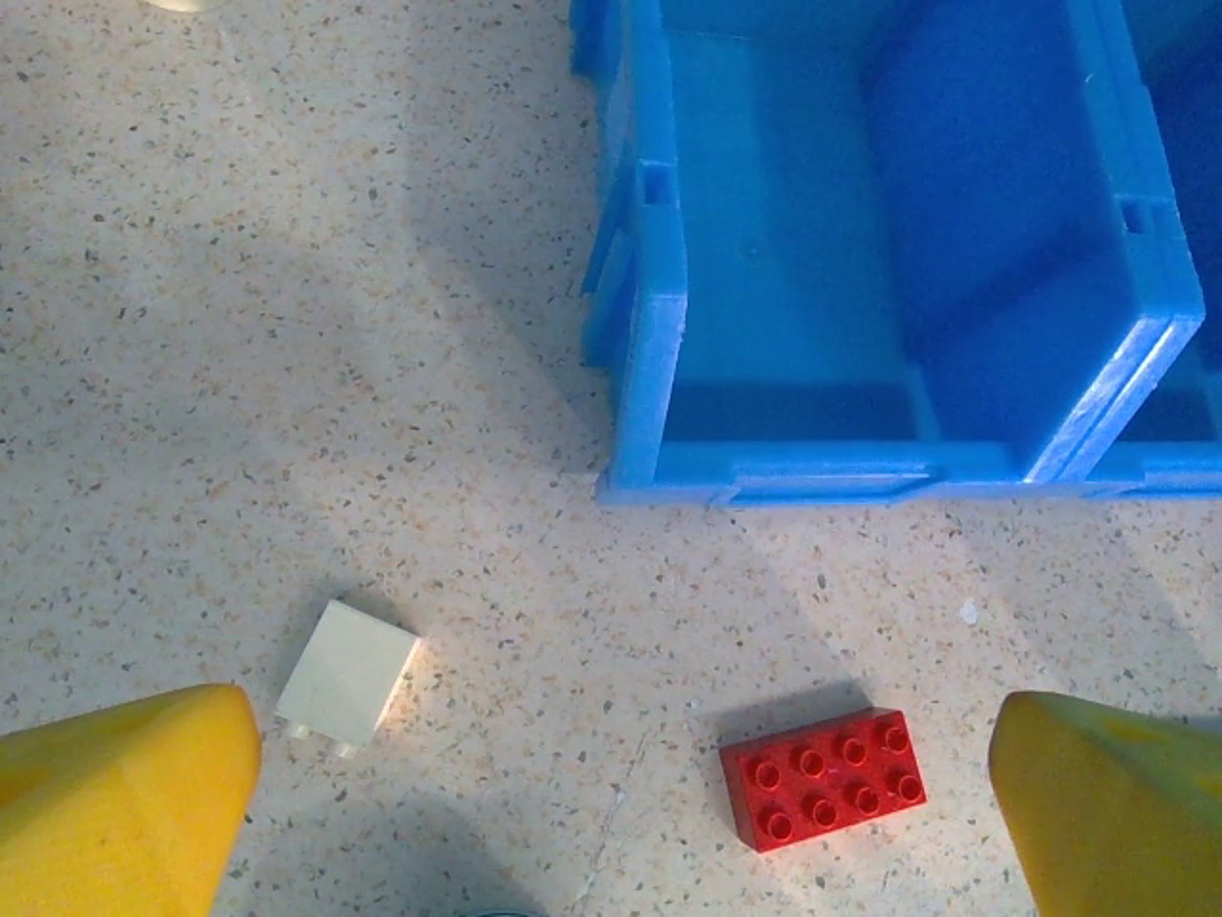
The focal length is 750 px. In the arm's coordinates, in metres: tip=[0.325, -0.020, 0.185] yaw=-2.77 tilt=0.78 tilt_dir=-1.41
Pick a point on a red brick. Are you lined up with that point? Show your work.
Red brick: at (825, 778)
Spot straight below the gripper: (521, 697)
Error right in the picture ≈ 0.102 m
Error up in the picture ≈ -0.025 m
Picture right, in the arm's axes = (cos(yaw), sin(yaw)) = (cos(-2.77), sin(-2.77)) = (-0.932, -0.363)
Picture up, in the arm's axes = (-sin(yaw), cos(yaw)) = (0.363, -0.932)
Move = error right × picture right + error up × picture up = 0.102 × (-0.932, -0.363) + (-0.025) × (0.363, -0.932) = (-0.104, -0.014) m
Goal = tip + move = (0.325, -0.020) + (-0.104, -0.014) = (0.221, -0.034) m
Length of the move = √((-0.104)² + (-0.014)²) = 0.105 m
Lined up (within 0.02 m)? 0.105 ≥ 0.02, so no
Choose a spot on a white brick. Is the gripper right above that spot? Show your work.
White brick: at (348, 673)
Spot straight below the gripper: (521, 697)
Error right in the picture ≈ -0.056 m
Error up in the picture ≈ 0.008 m
Picture right, in the arm's axes = (cos(yaw), sin(yaw)) = (cos(-2.77), sin(-2.77)) = (-0.932, -0.363)
Picture up, in the arm's axes = (-sin(yaw), cos(yaw)) = (0.363, -0.932)
Move = error right × picture right + error up × picture up = -0.056 × (-0.932, -0.363) + 0.008 × (0.363, -0.932) = (0.055, 0.013) m
Goal = tip + move = (0.325, -0.020) + (0.055, 0.013) = (0.380, -0.007) m
Length of the move = √(0.055² + 0.013²) = 0.057 m
Lined up (within 0.02 m)? 0.057 ≥ 0.02, so no
